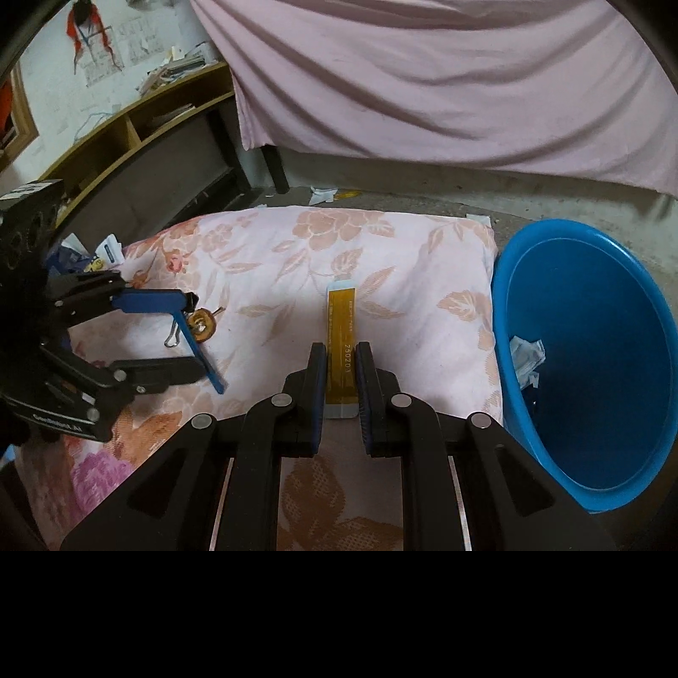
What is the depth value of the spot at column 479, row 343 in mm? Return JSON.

{"result_mm": 108}

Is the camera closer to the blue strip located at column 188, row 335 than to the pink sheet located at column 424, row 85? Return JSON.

{"result": true}

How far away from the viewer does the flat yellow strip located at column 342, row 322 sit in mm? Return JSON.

{"result_mm": 134}

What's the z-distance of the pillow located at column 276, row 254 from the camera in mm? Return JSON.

{"result_mm": 182}

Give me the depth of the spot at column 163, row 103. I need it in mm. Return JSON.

{"result_mm": 630}

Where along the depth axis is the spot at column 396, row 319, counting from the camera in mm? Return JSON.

{"result_mm": 128}

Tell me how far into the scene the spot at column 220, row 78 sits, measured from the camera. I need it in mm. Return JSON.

{"result_mm": 698}

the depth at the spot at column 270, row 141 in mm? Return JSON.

{"result_mm": 945}

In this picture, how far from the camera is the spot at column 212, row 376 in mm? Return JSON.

{"result_mm": 134}

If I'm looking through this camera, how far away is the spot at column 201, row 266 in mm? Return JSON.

{"result_mm": 201}

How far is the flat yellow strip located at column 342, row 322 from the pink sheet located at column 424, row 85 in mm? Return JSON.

{"result_mm": 769}

